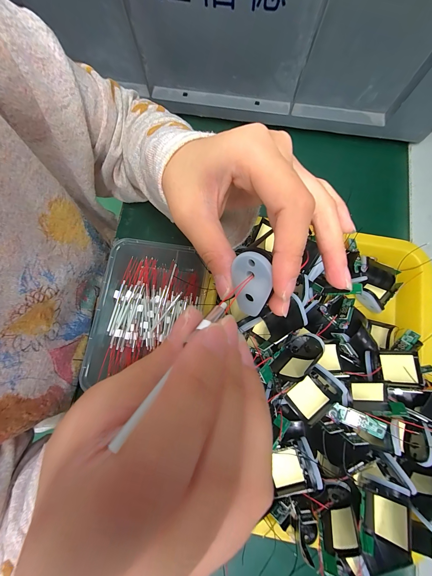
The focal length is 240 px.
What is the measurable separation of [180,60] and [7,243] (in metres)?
0.295

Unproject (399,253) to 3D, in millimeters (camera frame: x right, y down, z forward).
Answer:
(223, -42, 290)

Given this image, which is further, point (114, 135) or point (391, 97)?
point (391, 97)

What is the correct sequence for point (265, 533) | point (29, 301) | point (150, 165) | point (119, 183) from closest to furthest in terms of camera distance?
point (150, 165) → point (29, 301) → point (265, 533) → point (119, 183)

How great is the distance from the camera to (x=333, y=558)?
0.619 ft

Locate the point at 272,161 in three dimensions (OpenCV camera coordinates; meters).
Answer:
(0.023, -0.052, 0.098)

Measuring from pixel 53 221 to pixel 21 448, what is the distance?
202 millimetres

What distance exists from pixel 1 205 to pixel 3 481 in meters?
0.205

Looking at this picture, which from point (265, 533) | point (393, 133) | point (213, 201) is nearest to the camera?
point (213, 201)

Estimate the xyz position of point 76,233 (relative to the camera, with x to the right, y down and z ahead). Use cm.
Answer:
(-14.9, -5.8, 25.4)

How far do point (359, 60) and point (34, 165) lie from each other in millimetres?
369

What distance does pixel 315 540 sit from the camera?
0.736 ft

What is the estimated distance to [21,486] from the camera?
166 millimetres

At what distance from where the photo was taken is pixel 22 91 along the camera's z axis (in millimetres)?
180

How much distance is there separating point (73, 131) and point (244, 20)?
21.0 centimetres

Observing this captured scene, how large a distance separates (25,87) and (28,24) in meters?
0.046

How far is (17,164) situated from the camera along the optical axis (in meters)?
0.188

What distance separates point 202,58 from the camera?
286 mm

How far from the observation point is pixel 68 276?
23.6cm

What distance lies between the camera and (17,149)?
0.183 meters

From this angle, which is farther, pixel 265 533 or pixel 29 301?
pixel 265 533

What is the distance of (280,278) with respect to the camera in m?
0.104

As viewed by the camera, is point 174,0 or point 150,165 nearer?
point 150,165
